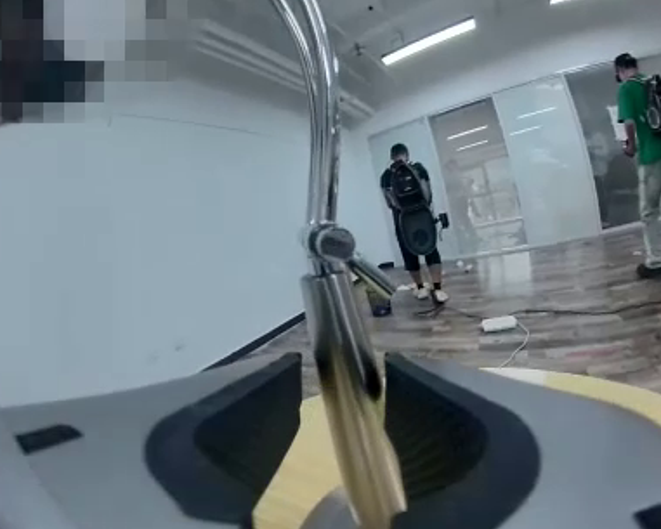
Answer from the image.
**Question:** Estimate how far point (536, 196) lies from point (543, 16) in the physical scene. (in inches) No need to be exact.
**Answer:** About 110 in.

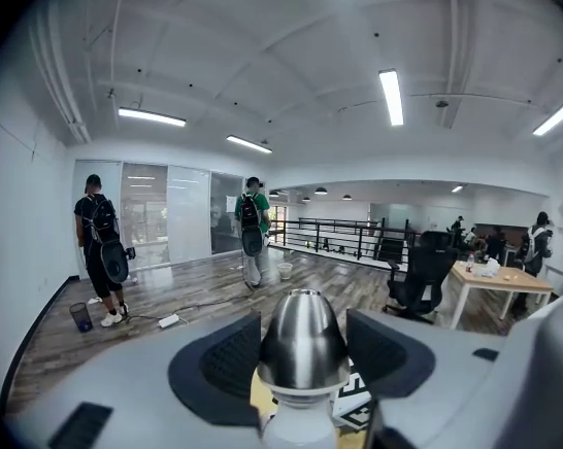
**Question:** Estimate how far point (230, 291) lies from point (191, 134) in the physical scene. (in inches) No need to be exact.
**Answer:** About 156 in.

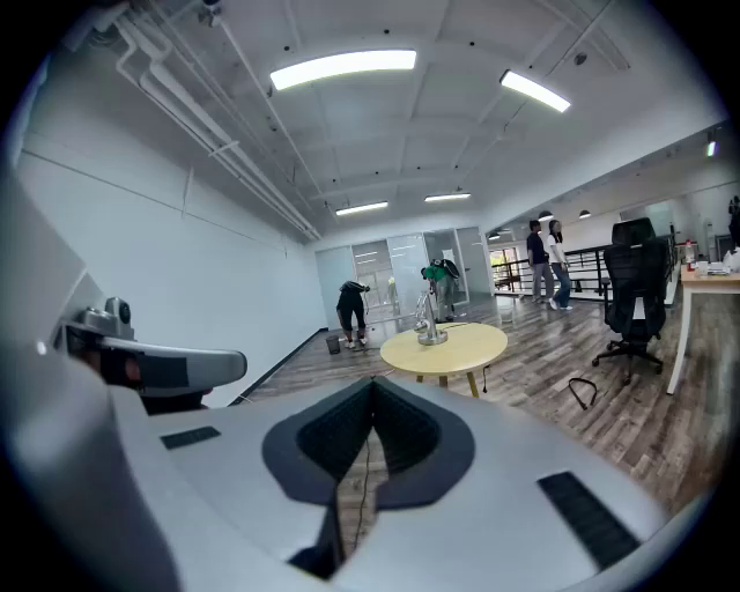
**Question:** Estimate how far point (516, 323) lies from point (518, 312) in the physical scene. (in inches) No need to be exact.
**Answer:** About 25 in.

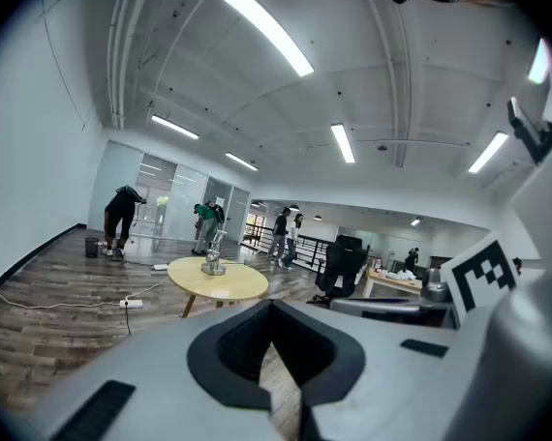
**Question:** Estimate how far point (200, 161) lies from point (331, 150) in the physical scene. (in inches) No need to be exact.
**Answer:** About 165 in.

